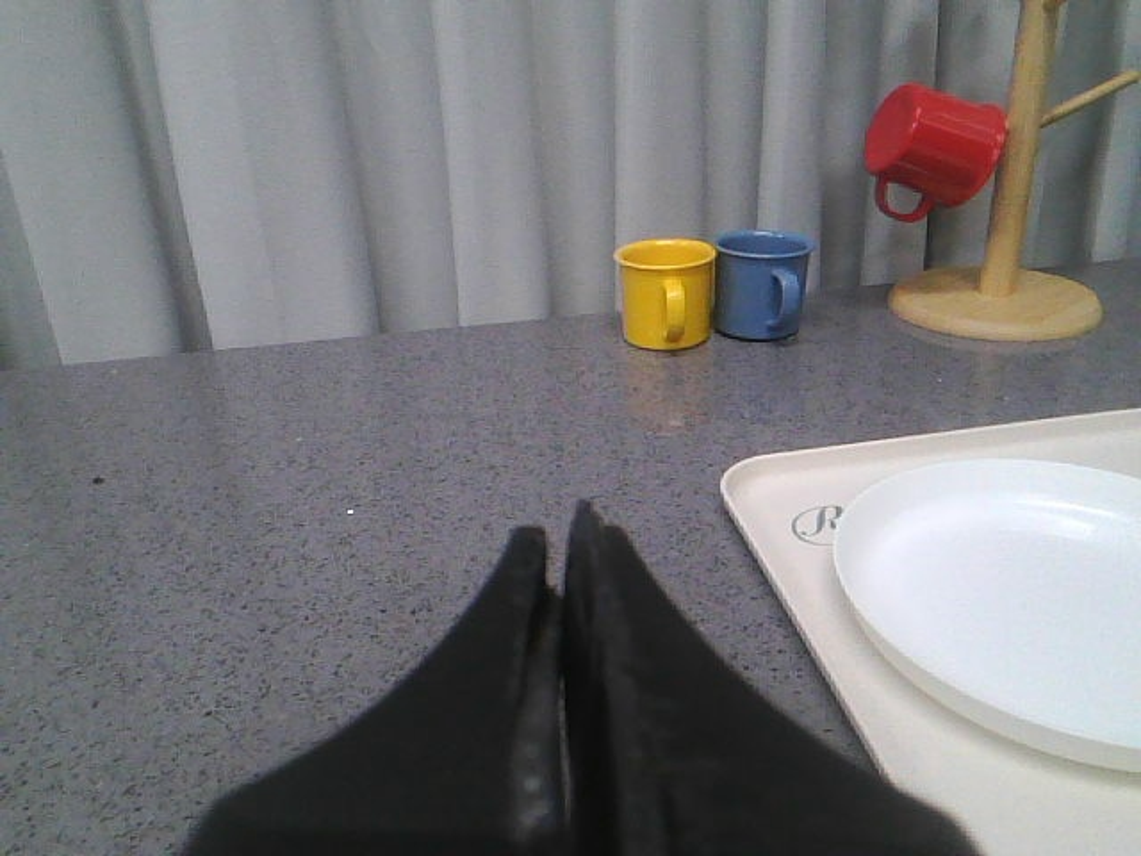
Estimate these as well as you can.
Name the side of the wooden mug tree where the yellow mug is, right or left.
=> left
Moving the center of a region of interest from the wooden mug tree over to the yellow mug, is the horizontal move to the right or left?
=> left
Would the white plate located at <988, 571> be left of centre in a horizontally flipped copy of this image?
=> yes
